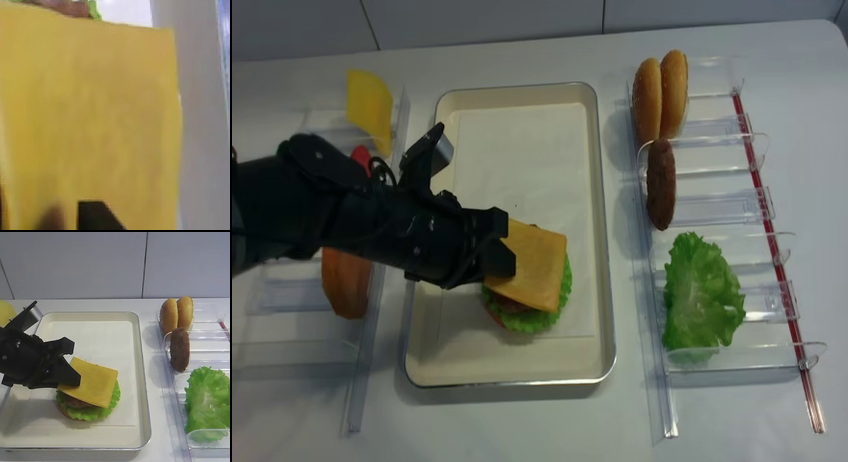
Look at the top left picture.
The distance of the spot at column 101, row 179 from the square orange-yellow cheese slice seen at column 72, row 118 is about two centimetres.
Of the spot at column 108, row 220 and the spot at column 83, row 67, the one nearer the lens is the spot at column 108, row 220.
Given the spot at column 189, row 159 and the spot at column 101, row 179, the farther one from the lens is the spot at column 189, row 159.
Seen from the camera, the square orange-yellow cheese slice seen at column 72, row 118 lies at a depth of twelve centimetres.
